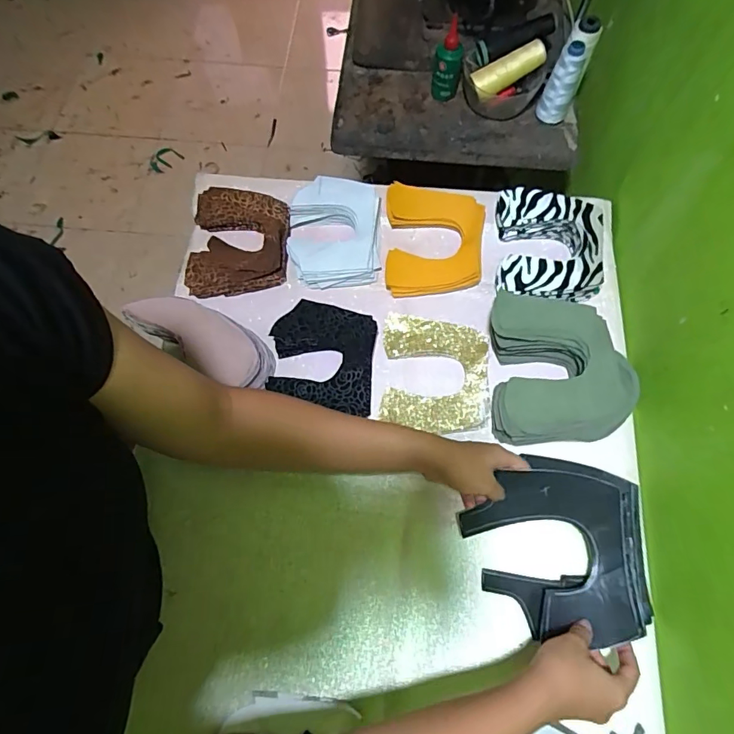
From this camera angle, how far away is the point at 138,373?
11.89 inches

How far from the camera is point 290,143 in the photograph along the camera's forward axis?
5.629 feet

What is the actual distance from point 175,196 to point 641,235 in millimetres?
1548

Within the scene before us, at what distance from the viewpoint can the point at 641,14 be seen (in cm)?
69.6

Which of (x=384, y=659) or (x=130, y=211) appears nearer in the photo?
(x=384, y=659)

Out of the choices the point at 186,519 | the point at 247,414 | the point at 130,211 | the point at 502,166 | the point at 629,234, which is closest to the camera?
the point at 247,414

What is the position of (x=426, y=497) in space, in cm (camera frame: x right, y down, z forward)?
(6.9, 15.0, 54.0)

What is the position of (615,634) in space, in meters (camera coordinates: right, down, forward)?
(0.243, 0.262, 0.458)

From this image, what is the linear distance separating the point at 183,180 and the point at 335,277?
135.1 centimetres

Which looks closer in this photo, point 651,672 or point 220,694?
point 220,694

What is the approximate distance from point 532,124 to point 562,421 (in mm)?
511

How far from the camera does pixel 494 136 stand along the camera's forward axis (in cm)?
74.6

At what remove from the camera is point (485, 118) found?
29.98 inches

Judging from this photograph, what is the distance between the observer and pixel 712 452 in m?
0.45

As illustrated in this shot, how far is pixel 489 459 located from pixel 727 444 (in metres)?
0.21

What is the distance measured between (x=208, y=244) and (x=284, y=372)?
0.22m

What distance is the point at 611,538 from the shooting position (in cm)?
48.7

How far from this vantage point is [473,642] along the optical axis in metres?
0.49

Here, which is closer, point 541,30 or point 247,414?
point 247,414

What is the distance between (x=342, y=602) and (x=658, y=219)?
1.934 ft

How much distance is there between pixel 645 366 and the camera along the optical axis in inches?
22.32

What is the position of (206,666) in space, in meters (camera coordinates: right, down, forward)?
(-0.167, 0.312, 0.487)

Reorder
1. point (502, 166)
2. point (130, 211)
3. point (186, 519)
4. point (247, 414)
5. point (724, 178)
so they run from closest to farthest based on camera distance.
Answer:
point (247, 414), point (724, 178), point (186, 519), point (502, 166), point (130, 211)
